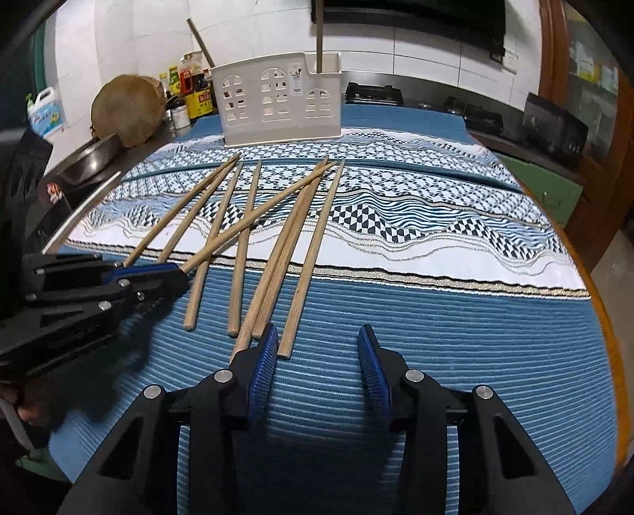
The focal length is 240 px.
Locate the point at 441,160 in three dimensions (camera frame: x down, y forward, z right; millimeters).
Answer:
(-147, 273, 169)

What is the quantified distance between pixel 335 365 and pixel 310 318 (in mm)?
32

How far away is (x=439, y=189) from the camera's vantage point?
229 mm

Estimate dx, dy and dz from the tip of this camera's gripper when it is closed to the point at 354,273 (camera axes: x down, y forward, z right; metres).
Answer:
(-0.034, 0.031, 0.024)

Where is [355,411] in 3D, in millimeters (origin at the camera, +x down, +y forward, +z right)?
(69, 103, 19)

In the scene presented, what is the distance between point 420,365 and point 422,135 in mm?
400

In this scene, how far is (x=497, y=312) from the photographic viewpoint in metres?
0.13

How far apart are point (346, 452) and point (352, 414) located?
20 millimetres

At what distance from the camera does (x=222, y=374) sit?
7.5 cm

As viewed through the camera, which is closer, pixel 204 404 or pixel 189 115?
pixel 204 404

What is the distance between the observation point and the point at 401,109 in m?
0.44

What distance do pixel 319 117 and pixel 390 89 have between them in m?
0.64

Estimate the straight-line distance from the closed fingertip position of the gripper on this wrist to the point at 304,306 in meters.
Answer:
0.02

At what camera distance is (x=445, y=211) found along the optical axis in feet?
0.67

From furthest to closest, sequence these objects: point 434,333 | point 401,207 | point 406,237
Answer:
point 401,207 > point 406,237 > point 434,333

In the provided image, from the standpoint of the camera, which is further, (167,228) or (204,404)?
(167,228)

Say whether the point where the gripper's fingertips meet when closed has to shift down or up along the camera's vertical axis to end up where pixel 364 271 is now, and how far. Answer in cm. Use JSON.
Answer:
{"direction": "up", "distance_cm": 3.5}

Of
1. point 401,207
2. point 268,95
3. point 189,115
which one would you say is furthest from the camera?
point 189,115

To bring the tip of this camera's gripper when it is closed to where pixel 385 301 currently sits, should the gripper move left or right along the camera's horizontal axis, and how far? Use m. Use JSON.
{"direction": "right", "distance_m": 0.041}

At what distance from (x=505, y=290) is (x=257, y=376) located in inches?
6.86

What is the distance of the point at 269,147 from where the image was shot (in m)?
0.32

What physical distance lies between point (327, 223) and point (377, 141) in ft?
0.69

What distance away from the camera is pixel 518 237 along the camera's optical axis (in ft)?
0.58

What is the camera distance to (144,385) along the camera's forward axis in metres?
0.11

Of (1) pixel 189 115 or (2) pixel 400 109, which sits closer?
(2) pixel 400 109

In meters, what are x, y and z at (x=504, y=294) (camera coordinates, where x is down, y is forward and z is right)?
(0.018, 0.139, 0.138)

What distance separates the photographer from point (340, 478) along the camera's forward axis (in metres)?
0.08
